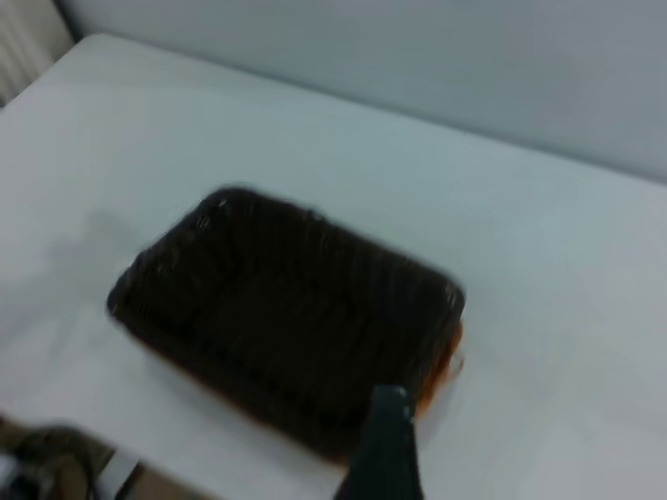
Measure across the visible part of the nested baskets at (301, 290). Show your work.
True span ≈ 18.6 cm
Endpoints: (238, 405), (337, 225)
Span in pixels = √((337 − 238)² + (405 − 225)²) = 205 px
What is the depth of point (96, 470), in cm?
59.4
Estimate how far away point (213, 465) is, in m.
0.587
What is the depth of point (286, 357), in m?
0.620
